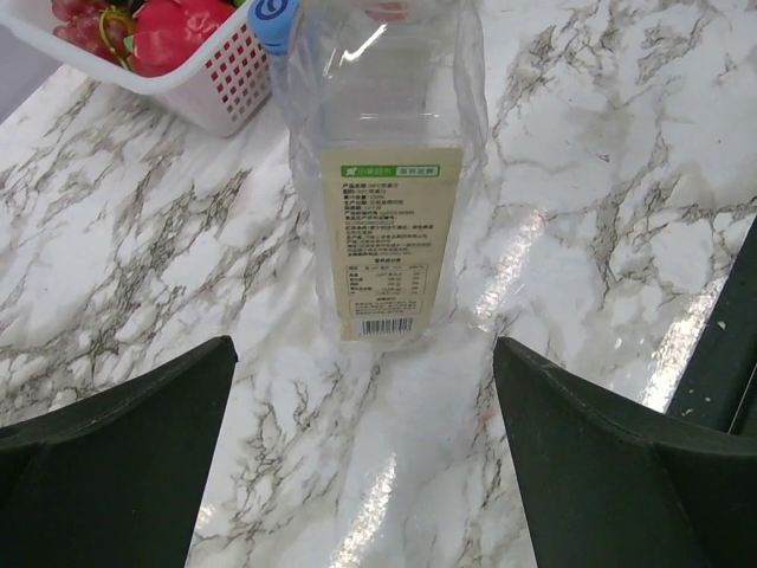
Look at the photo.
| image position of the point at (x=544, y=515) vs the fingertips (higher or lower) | Lower. |
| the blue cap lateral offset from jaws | Left 2.0in. |
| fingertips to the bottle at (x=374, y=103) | 3.5in. |
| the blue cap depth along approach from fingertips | 7.2in. |
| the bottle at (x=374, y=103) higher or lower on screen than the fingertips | Higher. |
